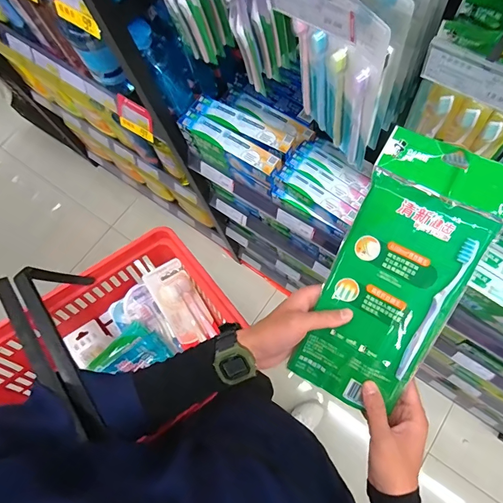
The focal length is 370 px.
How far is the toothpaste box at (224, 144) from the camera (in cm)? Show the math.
Opposite edges: (179, 120), (275, 172)
Actual size: about 22.3 cm
Apparent size = sqrt((275 - 179)^2 + (172 - 120)^2) = 109 px
Depth = focal length * actual size / apparent size = 370 * 22.3 / 109 = 75.7 cm
